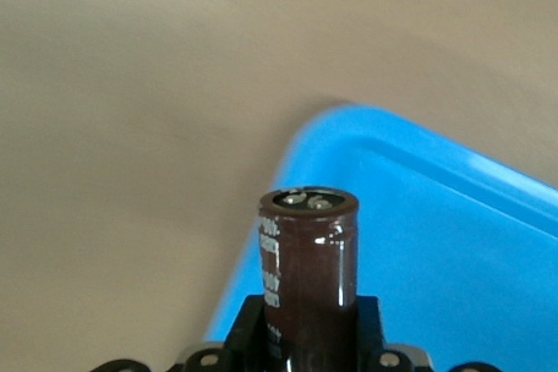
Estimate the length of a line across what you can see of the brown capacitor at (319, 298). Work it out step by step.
Real span ≈ 2.6 cm
Endpoints: (264, 298), (355, 298)
Span in pixels = 355 − 264 = 91 px
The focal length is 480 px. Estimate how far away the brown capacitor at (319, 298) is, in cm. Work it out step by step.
Distance = focal length × real span ÷ span in pixels = 480 × 2.6 ÷ 91 = 13.7 cm
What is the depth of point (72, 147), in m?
0.267
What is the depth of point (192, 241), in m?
0.271
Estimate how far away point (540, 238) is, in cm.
25.7
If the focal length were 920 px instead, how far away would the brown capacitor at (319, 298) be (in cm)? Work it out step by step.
Distance = focal length × real span ÷ span in pixels = 920 × 2.6 ÷ 91 = 26.3 cm
